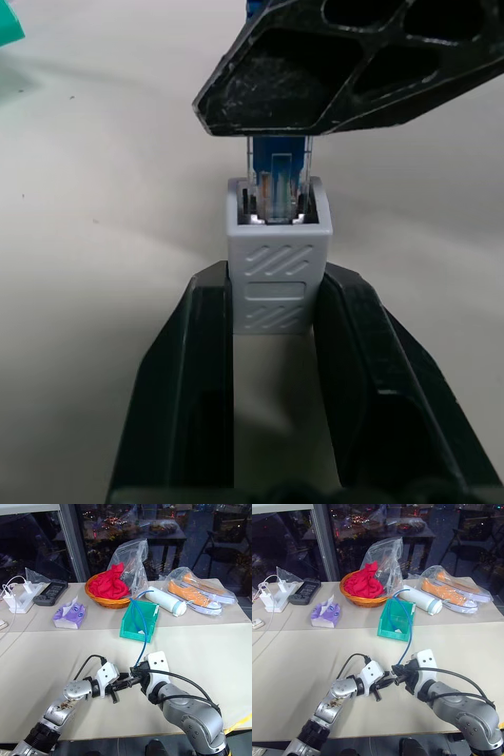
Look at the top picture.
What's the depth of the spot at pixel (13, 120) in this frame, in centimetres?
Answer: 16.1 centimetres
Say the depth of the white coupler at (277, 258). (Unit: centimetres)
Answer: 8.3 centimetres
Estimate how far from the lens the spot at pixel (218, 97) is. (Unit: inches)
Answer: 2.6 inches
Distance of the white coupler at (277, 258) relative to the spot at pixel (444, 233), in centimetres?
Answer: 6.2 centimetres
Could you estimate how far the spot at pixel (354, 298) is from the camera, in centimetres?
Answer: 7.7 centimetres
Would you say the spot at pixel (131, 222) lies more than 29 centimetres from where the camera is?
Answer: no
